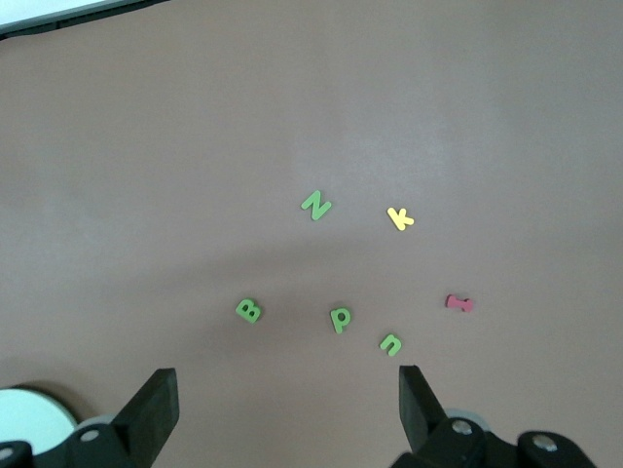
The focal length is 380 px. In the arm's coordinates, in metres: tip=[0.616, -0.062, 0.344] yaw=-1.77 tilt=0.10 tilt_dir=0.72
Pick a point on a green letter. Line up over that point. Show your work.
Green letter: pixel (247, 309)
Going straight down, the gripper lands at: (323, 265)
Offset right in the picture ≈ -0.104 m
Offset up in the picture ≈ -0.061 m
Picture right, in the arm's axes = (cos(yaw), sin(yaw)) = (cos(-1.77), sin(-1.77)) = (-0.198, -0.980)
Picture up, in the arm's axes = (-sin(yaw), cos(yaw)) = (0.980, -0.198)
Move = offset right · picture right + offset up · picture up = -0.104 · (-0.198, -0.980) + (-0.061) · (0.980, -0.198) = (-0.039, 0.114) m
Target = tip + move = (0.616, -0.062) + (-0.039, 0.114) = (0.577, 0.052) m
Length of the move = √((-0.039)² + 0.114²) = 0.120 m
Lined up before the move (within 0.02 m)? 0.120 ≥ 0.02, so no
